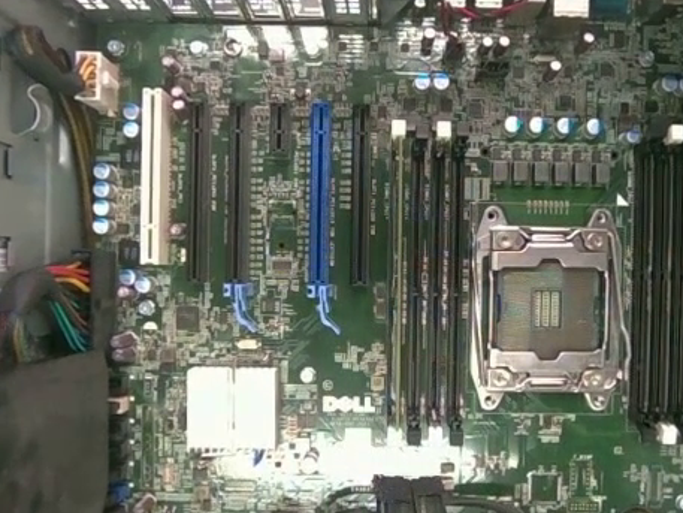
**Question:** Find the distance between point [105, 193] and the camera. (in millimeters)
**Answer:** 301

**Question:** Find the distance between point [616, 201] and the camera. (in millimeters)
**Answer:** 294

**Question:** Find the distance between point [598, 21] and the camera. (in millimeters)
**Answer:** 297

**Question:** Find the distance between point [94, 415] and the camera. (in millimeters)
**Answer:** 270

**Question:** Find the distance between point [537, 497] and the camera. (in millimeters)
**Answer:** 294

